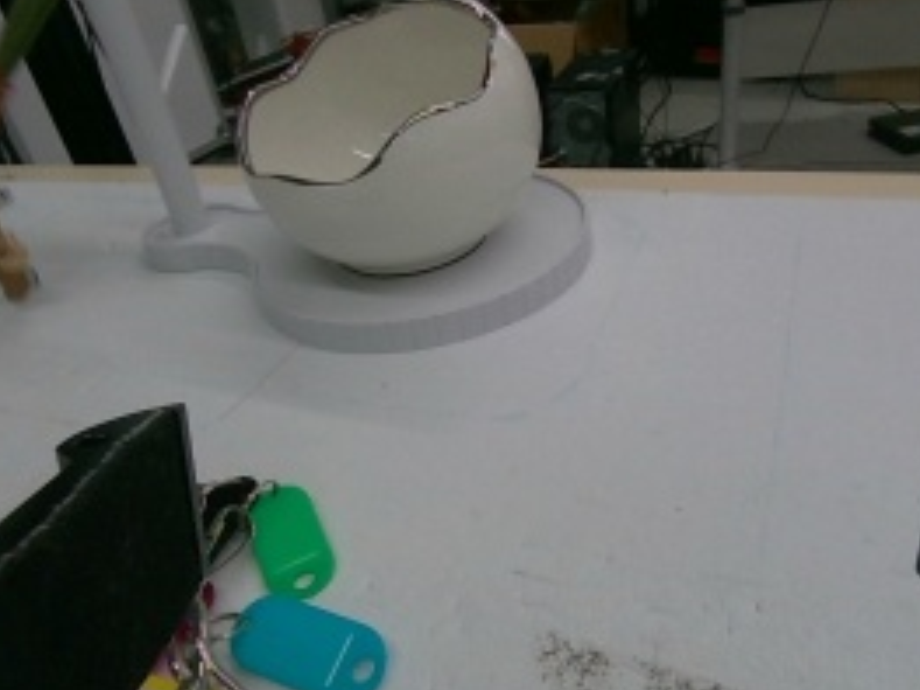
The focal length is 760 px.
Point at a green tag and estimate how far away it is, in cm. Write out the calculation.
Position in the image: (292, 544)
Edges: (258, 556), (323, 530)
Size in pixels = sqrt((323 - 258)^2 + (556 - 530)^2) = 70 px
Actual size: about 2.1 cm
Distance from the camera = focal length * actual size / size in pixels = 760 * 2.1 / 70 = 22.8 cm
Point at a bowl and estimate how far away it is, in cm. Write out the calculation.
Position in the image: (411, 183)
Edges: (287, 237), (509, 40)
Size in pixels = sqrt((509 - 287)^2 + (237 - 40)^2) = 297 px
Actual size: about 12.2 cm
Distance from the camera = focal length * actual size / size in pixels = 760 * 12.2 / 297 = 31.2 cm
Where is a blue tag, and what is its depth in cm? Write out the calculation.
Position in the image: (302, 646)
Edges: (295, 688), (323, 612)
Size in pixels = sqrt((323 - 295)^2 + (688 - 612)^2) = 81 px
Actual size: about 2.0 cm
Distance from the camera = focal length * actual size / size in pixels = 760 * 2.0 / 81 = 18.8 cm
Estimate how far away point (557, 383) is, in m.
0.29
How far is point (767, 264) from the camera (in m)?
0.33
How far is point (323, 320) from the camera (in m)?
0.33
